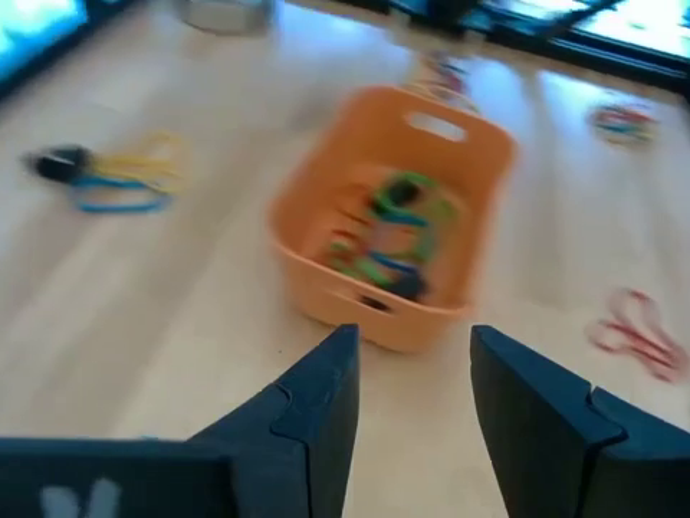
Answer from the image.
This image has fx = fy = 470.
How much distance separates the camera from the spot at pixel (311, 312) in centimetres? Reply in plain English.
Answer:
32.0 cm, roughly.
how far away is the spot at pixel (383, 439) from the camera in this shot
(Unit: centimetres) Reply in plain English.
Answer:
About 28.8 cm from the camera.
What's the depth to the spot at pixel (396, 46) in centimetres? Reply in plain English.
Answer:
Around 60.1 cm.
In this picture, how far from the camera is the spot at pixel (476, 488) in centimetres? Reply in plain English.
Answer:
Close to 27.7 cm.
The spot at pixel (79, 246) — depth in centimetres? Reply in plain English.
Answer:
About 34.7 cm.
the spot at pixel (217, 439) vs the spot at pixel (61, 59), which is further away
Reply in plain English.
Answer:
The spot at pixel (61, 59) is further away.
